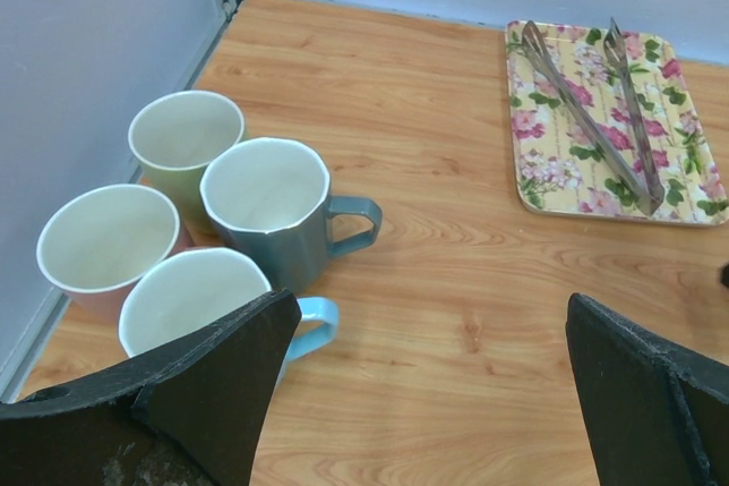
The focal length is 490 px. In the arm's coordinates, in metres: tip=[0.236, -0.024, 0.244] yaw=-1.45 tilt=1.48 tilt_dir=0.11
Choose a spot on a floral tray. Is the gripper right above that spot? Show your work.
Floral tray: pixel (569, 185)
Where the gripper would land: (401, 457)
Error right in the picture ~ 0.159 m
Error up in the picture ~ 0.256 m
Picture right, in the arm's axes = (cos(yaw), sin(yaw)) = (cos(-1.45), sin(-1.45)) = (0.121, -0.993)
Picture up, in the arm's axes = (-sin(yaw), cos(yaw)) = (0.993, 0.121)
Move = error right * picture right + error up * picture up = 0.159 * (0.121, -0.993) + 0.256 * (0.993, 0.121) = (0.273, -0.127) m
New position = tip + move = (0.236, -0.024) + (0.273, -0.127) = (0.509, -0.151) m
Length of the move = sqrt(0.273**2 + (-0.127)**2) = 0.301 m
Lined up (within 0.02 m)? 0.301 >= 0.02, so no
